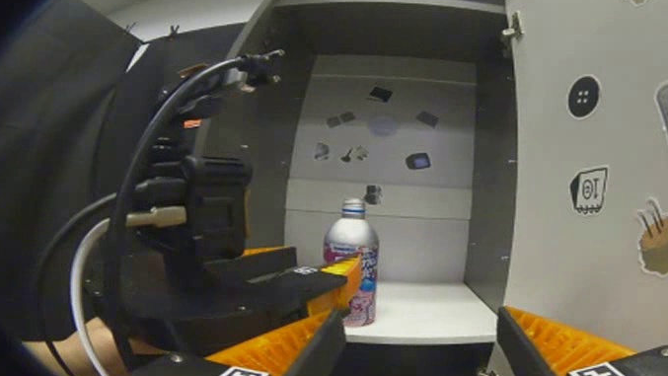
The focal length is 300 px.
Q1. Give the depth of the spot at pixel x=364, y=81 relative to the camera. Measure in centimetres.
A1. 62.4 cm or so.

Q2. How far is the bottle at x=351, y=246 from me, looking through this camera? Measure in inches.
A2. Somewhere near 14.5 in.

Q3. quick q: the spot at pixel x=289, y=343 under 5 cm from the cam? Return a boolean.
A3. False

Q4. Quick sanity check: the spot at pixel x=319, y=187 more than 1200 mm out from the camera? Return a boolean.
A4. False

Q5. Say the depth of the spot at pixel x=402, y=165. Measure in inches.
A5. Roughly 23.5 in from the viewpoint.

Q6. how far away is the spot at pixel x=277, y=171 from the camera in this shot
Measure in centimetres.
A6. Somewhere near 56.9 cm.

